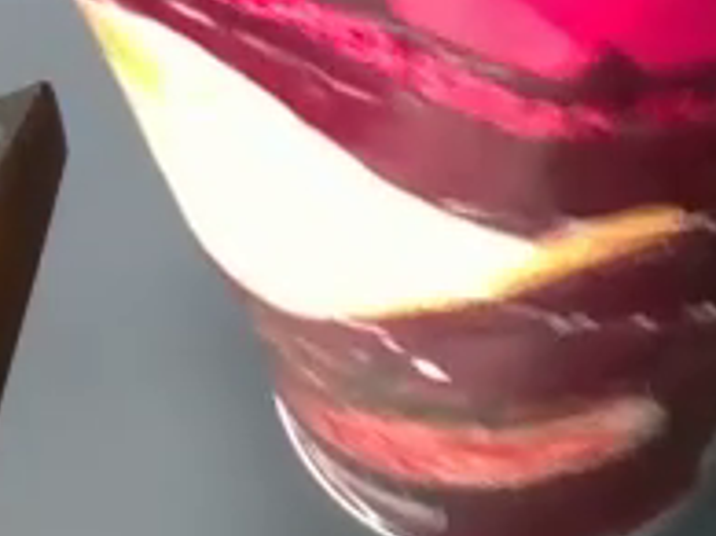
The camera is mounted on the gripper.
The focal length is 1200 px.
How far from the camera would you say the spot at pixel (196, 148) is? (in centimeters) 8.1 cm.
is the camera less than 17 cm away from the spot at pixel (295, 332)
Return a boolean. True
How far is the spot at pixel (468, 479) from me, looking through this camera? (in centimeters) 12.1 cm.
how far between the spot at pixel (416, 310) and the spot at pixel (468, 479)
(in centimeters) 4.1 cm.
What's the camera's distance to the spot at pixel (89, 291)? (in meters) 0.186 m.
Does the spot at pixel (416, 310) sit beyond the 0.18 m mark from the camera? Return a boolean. False
